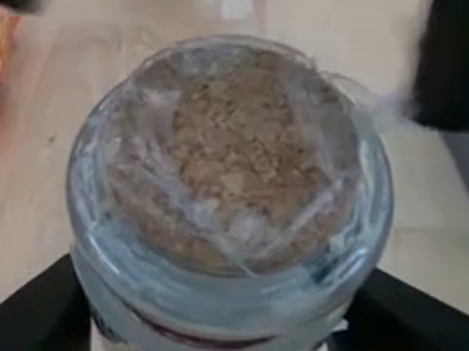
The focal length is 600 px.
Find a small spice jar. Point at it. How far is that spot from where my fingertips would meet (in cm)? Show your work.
Where the fingertips would meet: at (204, 274), depth ≈ 10.9 cm
Small spice jar: at (230, 182), depth ≈ 6.4 cm
Forward = object depth − fingertip depth = 6.4 − 10.9 = -4.5 cm
Right of the fingertips ≈ -0.2 cm
Down from the fingertips ≈ -1.8 cm
Distance = √(forward² + right² + down²) = √((-4.5)² + (-0.2)² + (-1.8)²) = 4.9 cm
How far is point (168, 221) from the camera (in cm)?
6.3
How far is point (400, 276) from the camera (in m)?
0.265
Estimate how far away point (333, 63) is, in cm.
38.1
